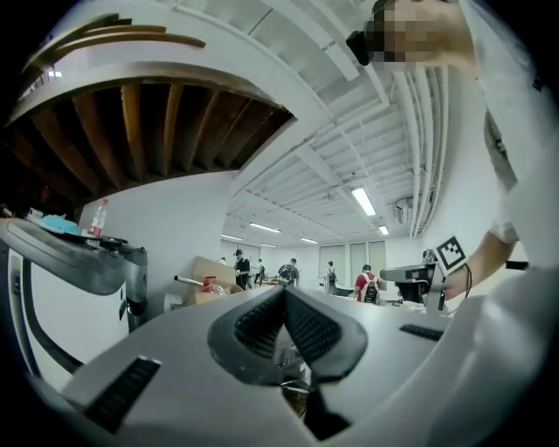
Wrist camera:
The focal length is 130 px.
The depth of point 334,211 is 333cm.
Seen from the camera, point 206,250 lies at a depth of 157cm.
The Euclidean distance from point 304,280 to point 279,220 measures 247cm.
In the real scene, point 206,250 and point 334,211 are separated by 303cm, point to point.
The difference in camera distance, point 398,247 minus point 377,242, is -61cm.
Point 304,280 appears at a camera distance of 468cm.
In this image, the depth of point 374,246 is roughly 445cm.
